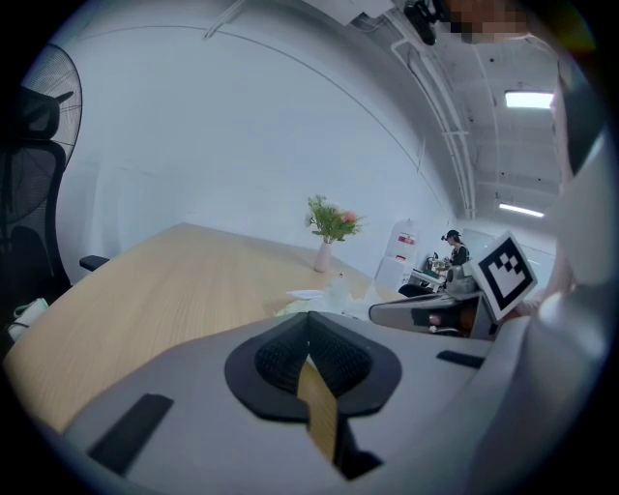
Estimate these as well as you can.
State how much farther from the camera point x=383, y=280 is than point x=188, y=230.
0.95 m.

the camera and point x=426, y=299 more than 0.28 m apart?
Nope.

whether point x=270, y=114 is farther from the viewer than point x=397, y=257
Nope.

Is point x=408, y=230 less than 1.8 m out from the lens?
Yep.

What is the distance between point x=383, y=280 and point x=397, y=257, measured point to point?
0.30 m.

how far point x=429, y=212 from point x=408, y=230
1.21 m.

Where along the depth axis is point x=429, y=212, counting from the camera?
2.02 m.

